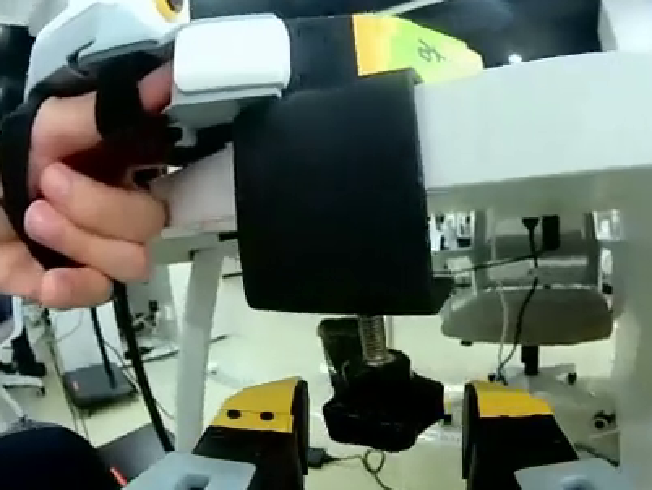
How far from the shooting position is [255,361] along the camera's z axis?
1.977m

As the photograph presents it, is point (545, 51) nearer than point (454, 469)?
No

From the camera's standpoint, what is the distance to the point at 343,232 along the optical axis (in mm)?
75

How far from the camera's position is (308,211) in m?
0.079

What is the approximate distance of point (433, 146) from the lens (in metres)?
0.067

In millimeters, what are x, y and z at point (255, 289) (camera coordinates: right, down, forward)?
(-19, 12, 89)

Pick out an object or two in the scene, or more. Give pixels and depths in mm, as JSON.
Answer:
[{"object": "white worktop", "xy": [617, 128], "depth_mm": 44}, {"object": "threaded screw", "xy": [370, 339], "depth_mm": 98}, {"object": "black clamp", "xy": [333, 193], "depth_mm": 75}, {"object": "black knob", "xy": [381, 404], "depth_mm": 92}]

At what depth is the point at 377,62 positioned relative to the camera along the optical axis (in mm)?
86

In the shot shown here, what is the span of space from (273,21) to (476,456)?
12.2 centimetres

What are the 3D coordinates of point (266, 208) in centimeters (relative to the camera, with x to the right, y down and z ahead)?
(-1.5, -0.9, 8.4)

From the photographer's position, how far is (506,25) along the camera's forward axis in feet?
8.999

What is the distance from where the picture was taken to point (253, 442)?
0.241 feet

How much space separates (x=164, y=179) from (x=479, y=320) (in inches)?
35.84

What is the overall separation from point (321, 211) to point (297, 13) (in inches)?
146.98

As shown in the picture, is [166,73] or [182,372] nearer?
[166,73]

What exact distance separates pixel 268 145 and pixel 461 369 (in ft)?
5.649

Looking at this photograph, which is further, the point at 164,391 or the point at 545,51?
the point at 545,51

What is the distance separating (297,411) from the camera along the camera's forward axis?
0.088 m
